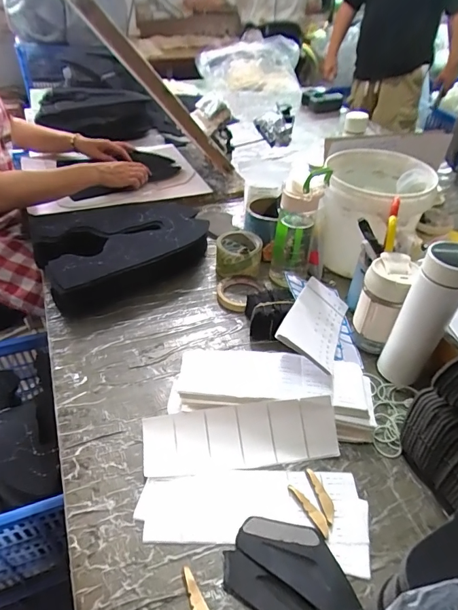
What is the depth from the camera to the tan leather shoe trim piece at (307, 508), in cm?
47.5
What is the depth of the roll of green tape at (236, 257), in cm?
83.2
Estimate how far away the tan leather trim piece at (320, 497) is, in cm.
48.8
